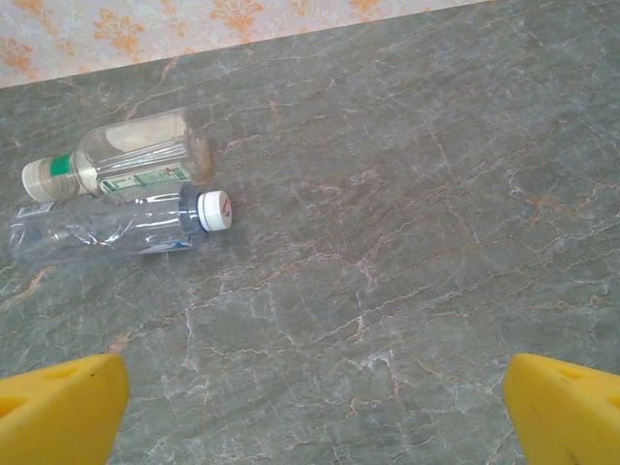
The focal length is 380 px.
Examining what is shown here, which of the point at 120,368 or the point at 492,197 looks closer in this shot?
the point at 120,368

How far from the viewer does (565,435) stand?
7.3cm

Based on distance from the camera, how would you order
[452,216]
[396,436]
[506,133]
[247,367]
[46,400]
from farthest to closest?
[506,133] → [452,216] → [247,367] → [396,436] → [46,400]

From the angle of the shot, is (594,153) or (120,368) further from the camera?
(594,153)

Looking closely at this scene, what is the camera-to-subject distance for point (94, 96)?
17.60 inches

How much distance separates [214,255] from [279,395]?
0.128m

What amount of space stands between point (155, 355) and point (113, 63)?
1.231 ft

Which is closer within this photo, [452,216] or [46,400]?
[46,400]

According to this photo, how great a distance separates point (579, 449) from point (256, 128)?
363 mm

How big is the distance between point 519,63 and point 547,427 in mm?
391

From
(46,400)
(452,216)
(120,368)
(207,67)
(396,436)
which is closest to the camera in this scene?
(46,400)

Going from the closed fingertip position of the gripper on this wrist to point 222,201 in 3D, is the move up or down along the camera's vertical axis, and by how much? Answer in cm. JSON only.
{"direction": "up", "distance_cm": 5.7}

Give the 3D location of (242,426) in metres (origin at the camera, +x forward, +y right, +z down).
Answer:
(0.263, -0.050, 0.138)

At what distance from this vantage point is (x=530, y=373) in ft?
0.274

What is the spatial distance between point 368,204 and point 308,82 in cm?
16.4

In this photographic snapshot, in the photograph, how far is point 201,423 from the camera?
26.7 centimetres

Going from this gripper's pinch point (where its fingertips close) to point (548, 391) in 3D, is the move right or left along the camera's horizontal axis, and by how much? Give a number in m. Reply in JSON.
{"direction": "right", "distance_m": 0.048}

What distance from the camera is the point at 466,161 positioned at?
331 millimetres

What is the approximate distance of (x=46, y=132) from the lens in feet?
1.416

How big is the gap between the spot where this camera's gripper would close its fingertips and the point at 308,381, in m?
0.191

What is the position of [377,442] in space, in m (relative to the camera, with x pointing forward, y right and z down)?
(0.247, 0.042, 0.140)

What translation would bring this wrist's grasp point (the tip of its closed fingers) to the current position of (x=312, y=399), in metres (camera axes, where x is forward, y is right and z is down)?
(0.171, -0.001, 0.084)

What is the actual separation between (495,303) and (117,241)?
0.973 feet

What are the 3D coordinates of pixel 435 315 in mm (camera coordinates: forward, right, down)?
(277, 89, 63)

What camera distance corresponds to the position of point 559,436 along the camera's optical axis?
0.074m

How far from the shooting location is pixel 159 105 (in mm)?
424

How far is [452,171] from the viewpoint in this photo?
32.8cm
